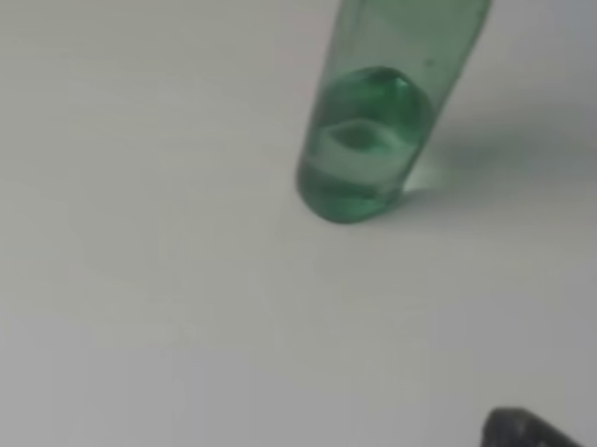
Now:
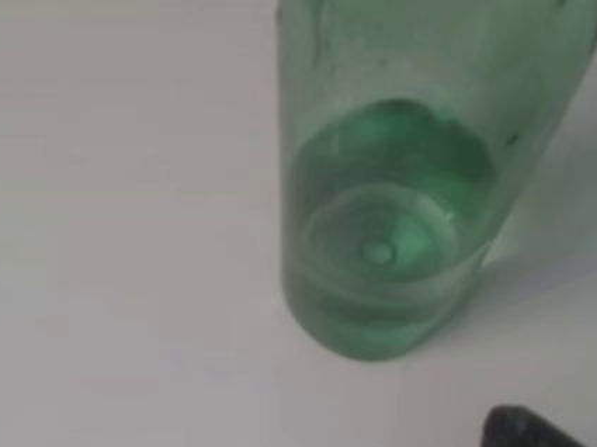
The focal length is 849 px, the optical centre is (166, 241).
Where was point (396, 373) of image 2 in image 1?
[354, 235]
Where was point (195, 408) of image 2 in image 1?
[238, 227]
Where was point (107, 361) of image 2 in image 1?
[192, 194]
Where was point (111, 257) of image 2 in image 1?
[205, 144]
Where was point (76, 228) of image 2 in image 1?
[187, 124]
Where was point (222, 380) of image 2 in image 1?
[256, 217]
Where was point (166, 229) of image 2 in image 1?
[239, 137]
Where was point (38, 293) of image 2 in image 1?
[159, 152]
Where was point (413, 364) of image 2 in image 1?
[364, 233]
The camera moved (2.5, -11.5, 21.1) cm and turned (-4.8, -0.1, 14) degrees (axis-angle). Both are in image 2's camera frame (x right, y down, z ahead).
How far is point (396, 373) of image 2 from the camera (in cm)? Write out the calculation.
Same point in image 1: (354, 235)
Lens distortion: small
Corrected for the turn = (354, 235) rotated by (4.8, 0.1, -14) degrees = (341, 118)
Shift in y = 118 - 373 = -255 px
Pixels from centre = 118 - 241 = -123 px
Depth = (focal length * move down - pixels from centre * move ahead) / shift = (849 * (-11.5) - (-123) * 21.1) / (-255) = (-9763.5 - (-2595.3)) / (-255) = -7168.2 / (-255) = 28.1 cm
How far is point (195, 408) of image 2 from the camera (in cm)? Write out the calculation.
Same point in image 1: (238, 227)
Lens distortion: small
Corrected for the turn = (238, 227) rotated by (4.8, 0.1, -14) degrees = (226, 139)
Shift in y = 139 - 408 = -269 px
Pixels from centre = 139 - 241 = -102 px
Depth = (focal length * move down - pixels from centre * move ahead) / shift = (849 * (-11.5) - (-102) * 21.1) / (-269) = (-9763.5 - (-2152.2)) / (-269) = -7611.3 / (-269) = 28.3 cm
